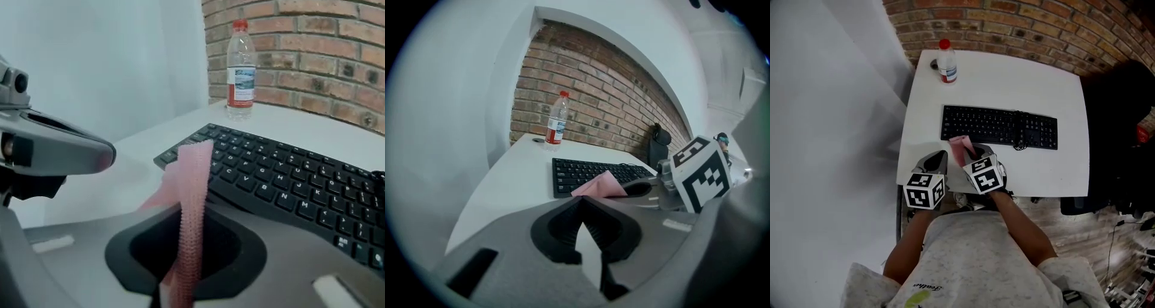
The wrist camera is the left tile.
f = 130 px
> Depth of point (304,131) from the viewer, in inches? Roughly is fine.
Estimated at 9 inches.
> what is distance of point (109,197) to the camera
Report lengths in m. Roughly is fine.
Point (109,197) sits about 0.15 meters away.
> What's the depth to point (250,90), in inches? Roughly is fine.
10 inches.
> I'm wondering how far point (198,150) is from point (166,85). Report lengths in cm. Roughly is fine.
It comes to 43 centimeters.
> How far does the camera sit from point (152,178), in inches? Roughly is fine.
Estimated at 7 inches.
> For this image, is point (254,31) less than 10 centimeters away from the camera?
No.
